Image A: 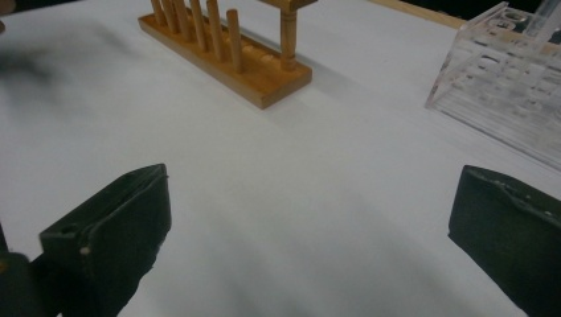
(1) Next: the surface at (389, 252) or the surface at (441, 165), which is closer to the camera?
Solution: surface at (389, 252)
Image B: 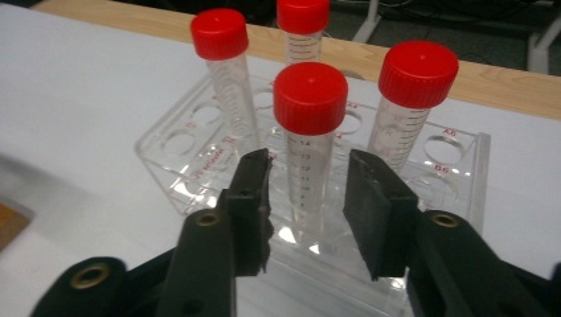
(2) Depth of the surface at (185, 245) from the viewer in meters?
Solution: 0.062
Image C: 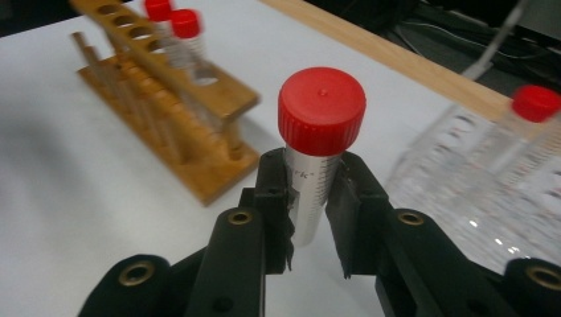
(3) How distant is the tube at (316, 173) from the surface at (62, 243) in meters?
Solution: 0.238
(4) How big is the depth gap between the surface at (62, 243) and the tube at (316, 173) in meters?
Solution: 0.143
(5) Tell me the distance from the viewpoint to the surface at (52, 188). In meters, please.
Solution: 0.252
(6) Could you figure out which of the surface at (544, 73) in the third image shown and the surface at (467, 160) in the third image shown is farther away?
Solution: surface at (544, 73) in the third image shown
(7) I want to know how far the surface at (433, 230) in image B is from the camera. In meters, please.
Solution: 0.065
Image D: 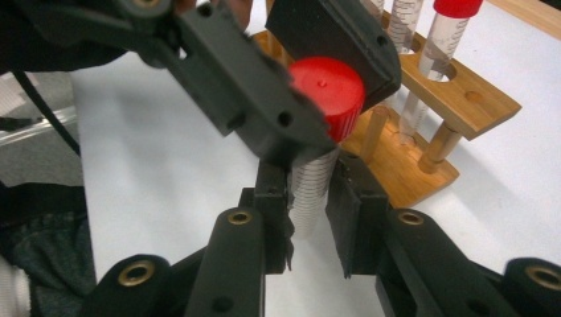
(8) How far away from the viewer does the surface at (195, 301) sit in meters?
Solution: 0.046
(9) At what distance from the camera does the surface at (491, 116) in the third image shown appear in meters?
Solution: 0.366
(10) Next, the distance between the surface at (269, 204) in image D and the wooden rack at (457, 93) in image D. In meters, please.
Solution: 0.144
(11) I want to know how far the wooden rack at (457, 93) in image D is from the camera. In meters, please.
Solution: 0.162
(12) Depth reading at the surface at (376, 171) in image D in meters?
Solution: 0.217
